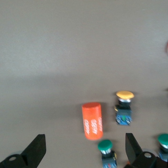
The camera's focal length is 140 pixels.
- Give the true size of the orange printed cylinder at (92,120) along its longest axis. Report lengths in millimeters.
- 91 millimeters
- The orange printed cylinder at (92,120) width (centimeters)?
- 4.6 centimeters
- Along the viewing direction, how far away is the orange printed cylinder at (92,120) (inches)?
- 12.6 inches
